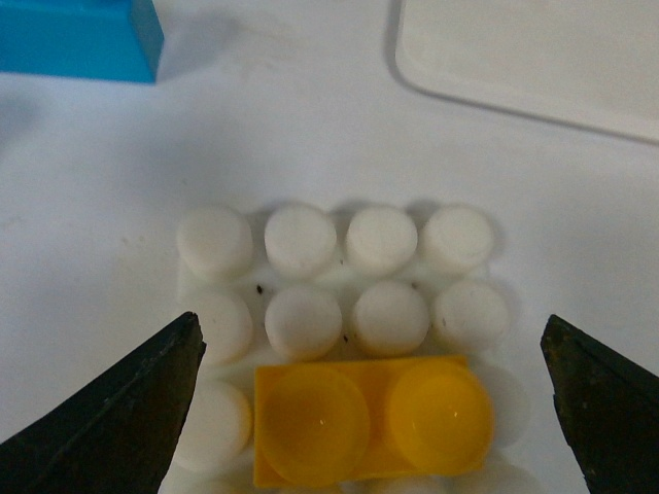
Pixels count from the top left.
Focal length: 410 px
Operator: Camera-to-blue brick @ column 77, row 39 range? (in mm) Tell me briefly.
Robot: 173 millimetres, roughly.
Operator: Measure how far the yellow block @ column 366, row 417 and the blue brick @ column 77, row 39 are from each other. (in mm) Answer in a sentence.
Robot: My estimate is 189 millimetres.
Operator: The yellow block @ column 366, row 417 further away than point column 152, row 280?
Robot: No.
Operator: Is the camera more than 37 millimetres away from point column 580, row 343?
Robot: Yes.
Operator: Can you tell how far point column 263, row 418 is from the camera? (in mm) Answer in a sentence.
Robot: The camera is 97 millimetres from point column 263, row 418.
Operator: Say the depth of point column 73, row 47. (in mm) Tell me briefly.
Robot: About 177 millimetres.
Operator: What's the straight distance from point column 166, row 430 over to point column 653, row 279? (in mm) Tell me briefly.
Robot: roughly 221 millimetres
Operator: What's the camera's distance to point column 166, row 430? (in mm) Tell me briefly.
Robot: Somewhere near 84 millimetres.
